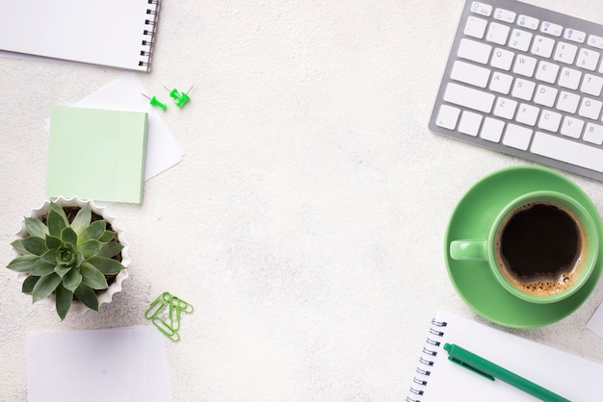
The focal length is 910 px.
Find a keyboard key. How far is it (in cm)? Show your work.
Position in the image: (469, 97)
Edges: (445, 91), (491, 104)
Size in the image = sqrt((491 - 445)^2 + (104 - 91)^2) = 48 px
Actual size: about 3.7 cm
Depth = focal length * actual size / size in the image = 910 * 3.7 / 48 = 70.1 cm
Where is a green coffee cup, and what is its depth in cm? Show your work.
Position in the image: (537, 246)
Edges: (449, 252), (597, 242)
Size in the image = sqrt((597 - 449)^2 + (252 - 242)^2) = 148 px
Actual size: about 11.1 cm
Depth = focal length * actual size / size in the image = 910 * 11.1 / 148 = 68.2 cm
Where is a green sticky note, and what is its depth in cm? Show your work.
Position in the image: (96, 154)
Edges: (48, 145), (144, 163)
Size in the image = sqrt((144 - 48)^2 + (163 - 145)^2) = 98 px
Actual size: about 7.6 cm
Depth = focal length * actual size / size in the image = 910 * 7.6 / 98 = 70.6 cm
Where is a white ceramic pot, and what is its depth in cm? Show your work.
Position in the image: (115, 228)
Edges: (65, 198), (104, 303)
Size in the image = sqrt((104 - 65)^2 + (303 - 198)^2) = 112 px
Actual size: about 8.3 cm
Depth = focal length * actual size / size in the image = 910 * 8.3 / 112 = 67.4 cm
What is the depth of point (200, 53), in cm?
72.7
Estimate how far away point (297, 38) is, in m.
0.724
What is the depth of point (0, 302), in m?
0.727
